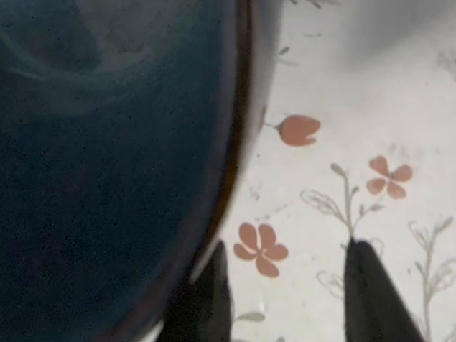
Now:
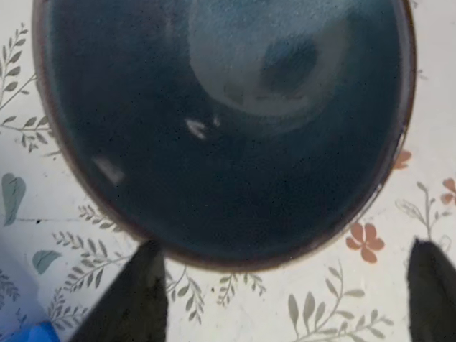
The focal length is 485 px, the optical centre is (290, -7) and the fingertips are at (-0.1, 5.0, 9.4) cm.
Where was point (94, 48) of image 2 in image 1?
out of view
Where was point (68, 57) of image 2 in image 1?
out of view
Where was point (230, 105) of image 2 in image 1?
[34, 66]
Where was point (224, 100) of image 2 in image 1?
[24, 59]
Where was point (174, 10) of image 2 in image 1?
out of view
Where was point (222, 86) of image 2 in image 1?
[17, 39]
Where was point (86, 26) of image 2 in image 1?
out of view
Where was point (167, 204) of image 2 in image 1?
out of view
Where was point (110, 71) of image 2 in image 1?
out of view
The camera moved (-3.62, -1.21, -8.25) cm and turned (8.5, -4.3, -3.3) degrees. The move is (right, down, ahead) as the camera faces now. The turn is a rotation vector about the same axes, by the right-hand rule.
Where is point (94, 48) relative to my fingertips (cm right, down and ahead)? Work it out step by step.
In image 1: out of view, so can't triangulate
Depth by eye ~ 19.1 cm
Right of the camera ~ -7.7 cm
Down from the camera ~ 2.0 cm
From the fingertips = (right, down, depth) - fingertips = (-7.7, 2.0, 19.1) - (-0.1, 5.0, 9.4) = (-7.6, -3.0, 9.7) cm
If I closed now, would that point be between the fingertips? no
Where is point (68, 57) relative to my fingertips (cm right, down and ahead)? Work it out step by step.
In image 1: out of view, so can't triangulate
Depth by eye ~ 18.4 cm
Right of the camera = (x - centre x) * depth / focal length = (68 - 290) * 18.4 / 485 = -8.4 cm
Down from the camera = (y - centre y) * depth / focal length = (57 - (-7)) * 18.4 / 485 = 2.4 cm
From the fingertips = (right, down, depth) - fingertips = (-8.4, 2.4, 18.4) - (-0.1, 5.0, 9.4) = (-8.3, -2.6, 9.0) cm
If I closed now, would that point be between the fingertips? no
